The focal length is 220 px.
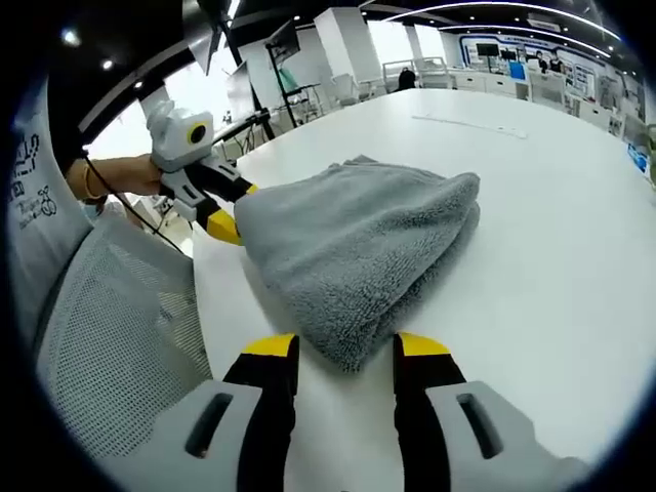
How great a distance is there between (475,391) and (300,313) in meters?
0.099

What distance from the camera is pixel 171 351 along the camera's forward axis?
141 millimetres

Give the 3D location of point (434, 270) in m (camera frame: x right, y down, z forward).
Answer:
(0.073, 0.023, 0.156)

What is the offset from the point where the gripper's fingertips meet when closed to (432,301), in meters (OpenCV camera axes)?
(0.054, -0.011, 0.013)

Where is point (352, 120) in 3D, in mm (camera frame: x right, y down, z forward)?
(39, -369, 599)

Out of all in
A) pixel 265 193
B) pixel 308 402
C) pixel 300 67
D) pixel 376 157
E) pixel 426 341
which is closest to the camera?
pixel 426 341

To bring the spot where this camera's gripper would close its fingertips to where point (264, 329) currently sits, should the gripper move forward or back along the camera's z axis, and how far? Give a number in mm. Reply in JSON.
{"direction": "forward", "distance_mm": 35}

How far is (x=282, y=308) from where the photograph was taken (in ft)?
0.573

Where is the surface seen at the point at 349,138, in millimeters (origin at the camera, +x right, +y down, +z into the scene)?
(21, -227, 452)

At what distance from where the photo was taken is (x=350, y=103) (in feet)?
9.719

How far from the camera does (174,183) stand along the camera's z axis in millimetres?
188

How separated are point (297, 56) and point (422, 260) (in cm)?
543.3

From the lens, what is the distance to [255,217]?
0.190 metres

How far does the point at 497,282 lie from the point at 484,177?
0.156 metres

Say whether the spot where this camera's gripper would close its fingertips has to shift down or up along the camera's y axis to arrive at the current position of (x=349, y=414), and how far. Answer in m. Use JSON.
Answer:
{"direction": "down", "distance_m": 0.050}

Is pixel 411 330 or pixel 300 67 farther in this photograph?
pixel 300 67

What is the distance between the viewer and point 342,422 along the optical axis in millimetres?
96

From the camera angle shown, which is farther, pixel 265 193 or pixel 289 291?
pixel 265 193

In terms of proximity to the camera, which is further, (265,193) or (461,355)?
(265,193)

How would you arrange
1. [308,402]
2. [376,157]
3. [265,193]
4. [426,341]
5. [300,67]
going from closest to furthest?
[426,341], [308,402], [265,193], [376,157], [300,67]

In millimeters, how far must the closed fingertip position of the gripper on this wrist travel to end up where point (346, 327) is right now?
25

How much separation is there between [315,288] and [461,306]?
0.330ft

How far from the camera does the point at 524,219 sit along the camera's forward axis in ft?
0.515

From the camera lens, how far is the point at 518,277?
12.4 centimetres

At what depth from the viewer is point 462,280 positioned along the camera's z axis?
0.143m

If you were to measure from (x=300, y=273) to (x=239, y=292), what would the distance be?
0.109 m

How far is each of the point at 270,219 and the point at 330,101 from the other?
370.0 centimetres
